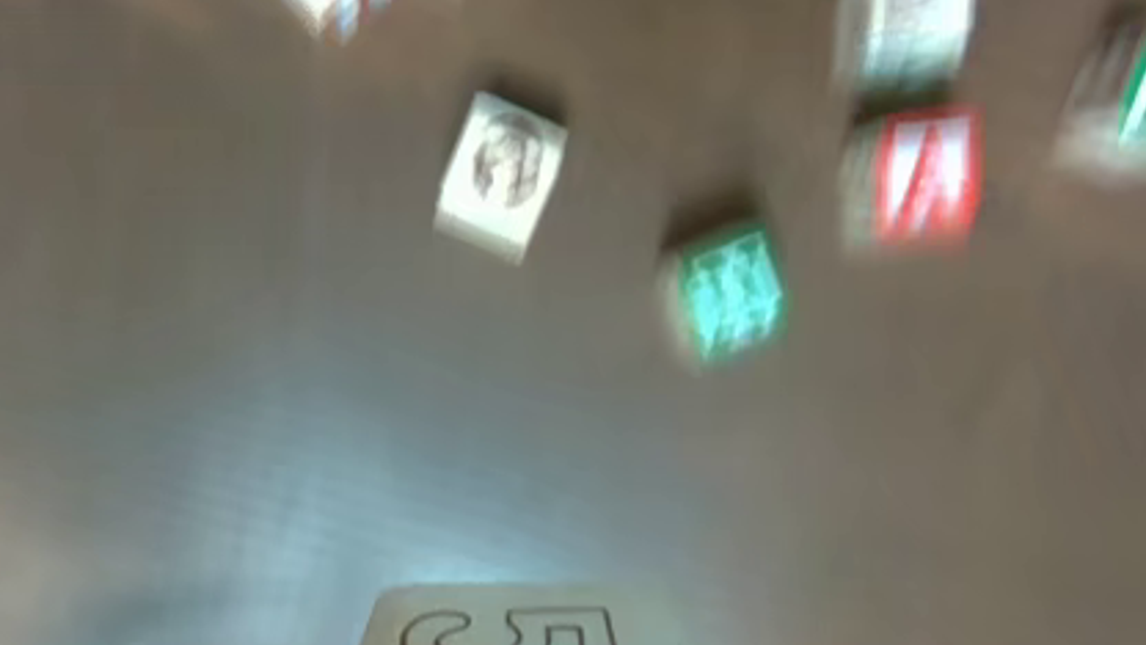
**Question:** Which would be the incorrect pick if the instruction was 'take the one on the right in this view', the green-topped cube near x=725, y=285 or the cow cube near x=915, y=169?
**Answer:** the green-topped cube

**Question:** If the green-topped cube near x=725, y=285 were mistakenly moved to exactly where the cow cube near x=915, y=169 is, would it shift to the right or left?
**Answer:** right

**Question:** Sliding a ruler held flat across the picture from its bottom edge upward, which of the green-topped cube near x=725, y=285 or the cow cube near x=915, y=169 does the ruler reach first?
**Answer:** the green-topped cube

